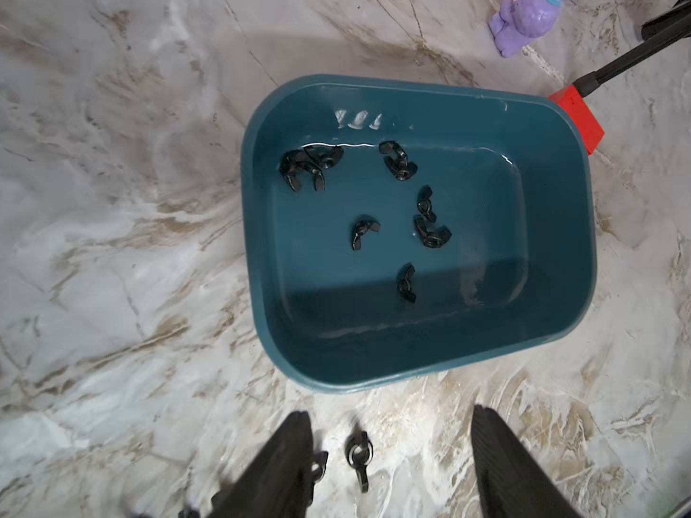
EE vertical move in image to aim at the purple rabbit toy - Up
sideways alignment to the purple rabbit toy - Right by 104 mm
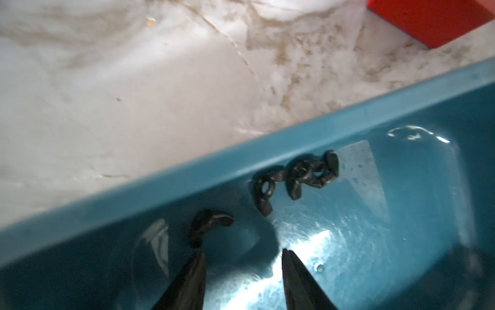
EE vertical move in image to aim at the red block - Up
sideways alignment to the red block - Right by 104 mm
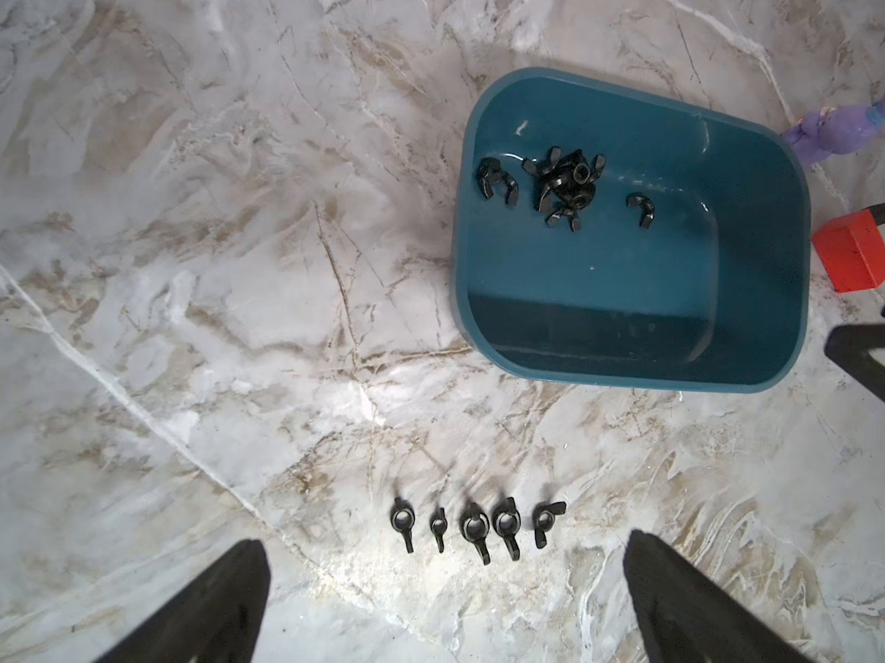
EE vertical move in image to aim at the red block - Up
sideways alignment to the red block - Right by 338 mm
